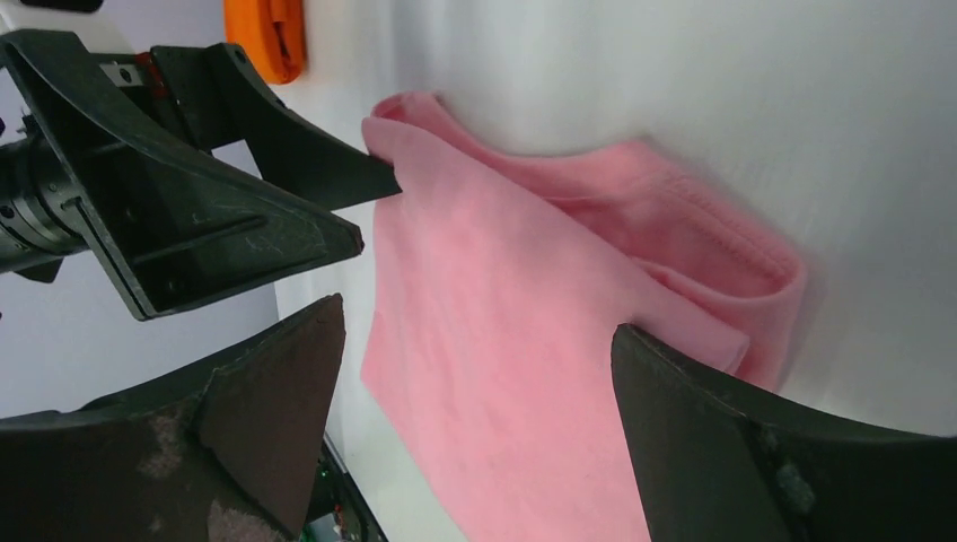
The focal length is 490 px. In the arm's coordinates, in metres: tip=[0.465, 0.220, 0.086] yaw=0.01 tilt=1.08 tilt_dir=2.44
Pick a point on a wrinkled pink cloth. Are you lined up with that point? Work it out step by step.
Wrinkled pink cloth: pixel (540, 248)
Spot straight below the gripper: (573, 301)
Gap right in the image: about -0.019 m
Gap up in the image: about 0.015 m
Image right, in the arm's axes = (cos(yaw), sin(yaw)) = (cos(0.01), sin(0.01)) = (1.000, 0.010)
Image up, in the arm's axes = (-sin(yaw), cos(yaw)) = (-0.010, 1.000)
Move = gap right * image right + gap up * image up = -0.019 * (1.000, 0.010) + 0.015 * (-0.010, 1.000) = (-0.019, 0.015) m
Target = tip + move = (0.465, 0.220) + (-0.019, 0.015) = (0.446, 0.235) m
Distance to move = sqrt((-0.019)^2 + 0.015^2) = 0.024 m
Lined up (within 0.02 m)? 0.024 >= 0.02, so no
